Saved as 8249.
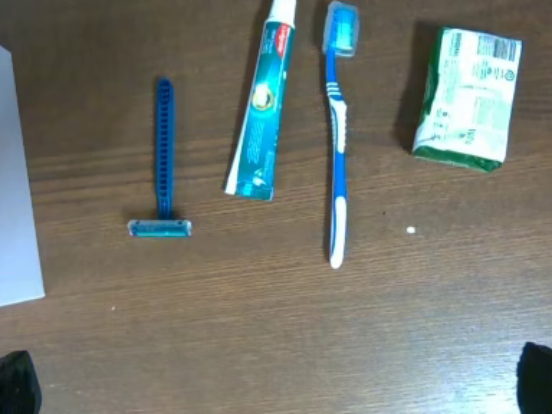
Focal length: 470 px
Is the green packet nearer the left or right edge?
Right.

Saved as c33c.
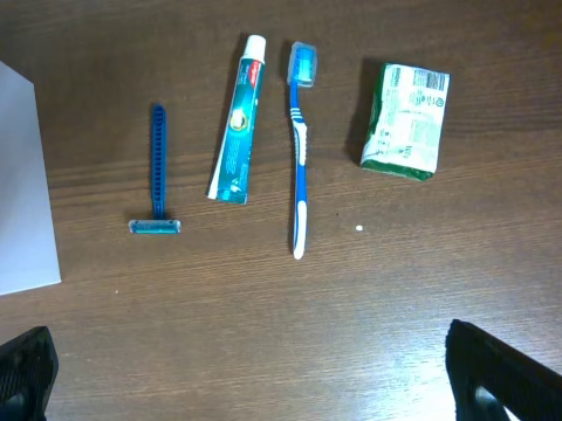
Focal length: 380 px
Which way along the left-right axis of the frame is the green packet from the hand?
Right.

